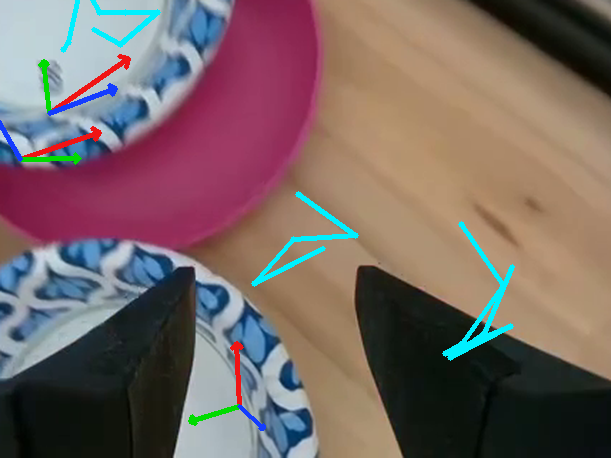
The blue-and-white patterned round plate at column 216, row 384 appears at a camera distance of 0.22 m.
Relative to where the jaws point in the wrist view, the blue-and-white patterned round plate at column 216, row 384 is 0.11 m down.
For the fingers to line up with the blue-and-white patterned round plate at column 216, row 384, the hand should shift 0.02 m to the left.
